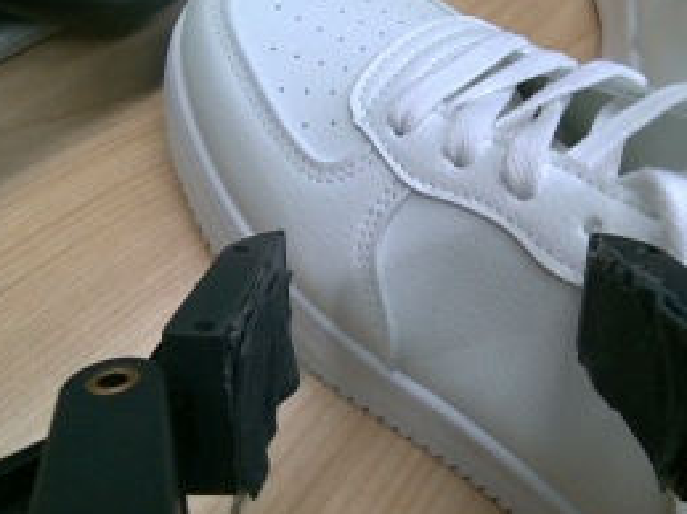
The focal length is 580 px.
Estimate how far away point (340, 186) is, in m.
0.14
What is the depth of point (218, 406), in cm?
7.2
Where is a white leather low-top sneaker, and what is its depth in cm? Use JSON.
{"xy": [385, 131], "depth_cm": 13.6}
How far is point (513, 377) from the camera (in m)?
0.13
